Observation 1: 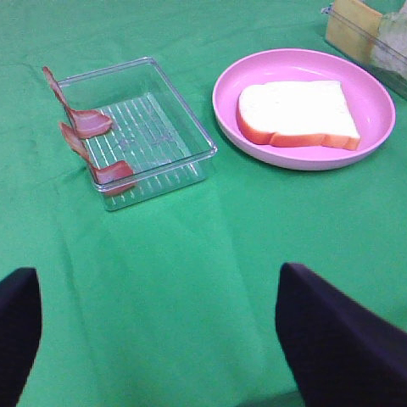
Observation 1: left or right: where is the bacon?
Left.
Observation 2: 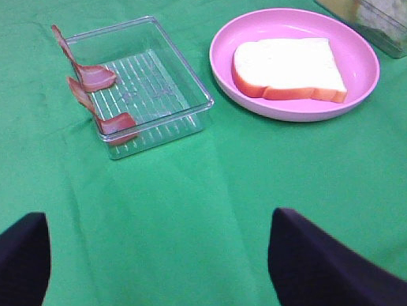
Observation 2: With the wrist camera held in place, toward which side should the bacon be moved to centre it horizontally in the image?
Right.
